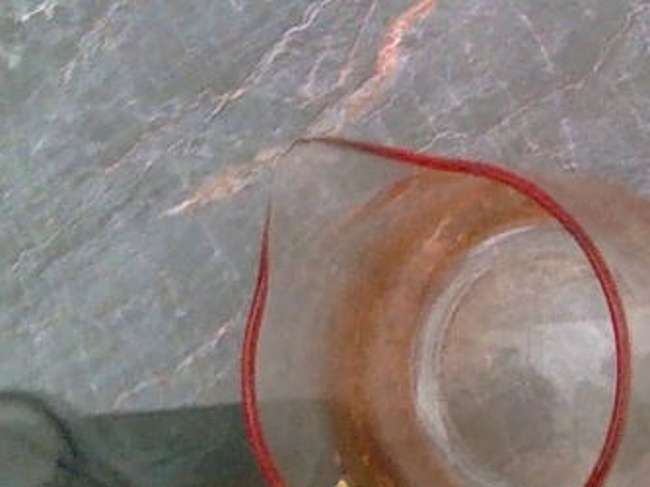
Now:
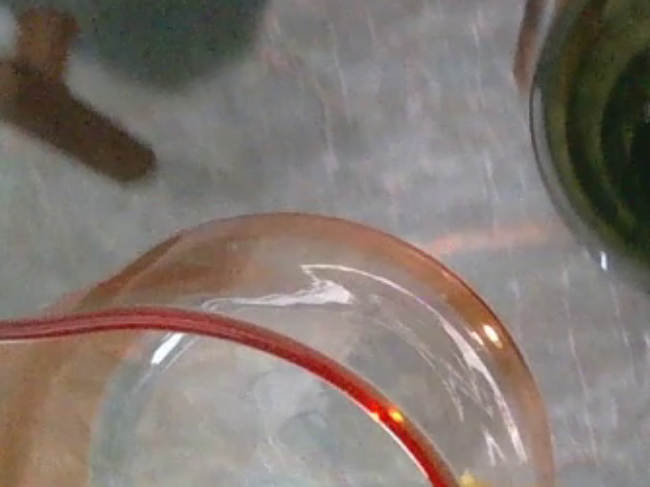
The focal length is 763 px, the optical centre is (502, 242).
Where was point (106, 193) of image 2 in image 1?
out of view
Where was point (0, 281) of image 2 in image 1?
out of view
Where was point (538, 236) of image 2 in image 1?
out of view
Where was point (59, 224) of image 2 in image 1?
out of view
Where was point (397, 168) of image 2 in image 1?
out of view
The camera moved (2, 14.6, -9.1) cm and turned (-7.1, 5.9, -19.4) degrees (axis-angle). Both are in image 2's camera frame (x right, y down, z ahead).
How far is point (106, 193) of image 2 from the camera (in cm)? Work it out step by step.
In image 1: out of view, so can't triangulate
Depth ≈ 31.6 cm
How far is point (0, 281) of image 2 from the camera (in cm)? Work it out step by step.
In image 1: out of view, so can't triangulate
Depth ≈ 32.0 cm
